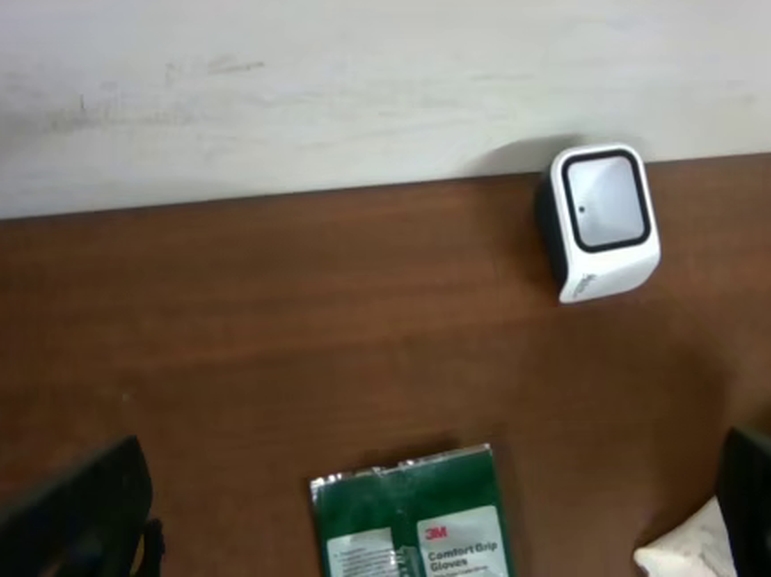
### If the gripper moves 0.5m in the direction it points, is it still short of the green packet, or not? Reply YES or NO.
NO

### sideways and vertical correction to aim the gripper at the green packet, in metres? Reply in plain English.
To center the green packet on the tool axis, the gripper moves 0.022m to the left and 0.296m down.

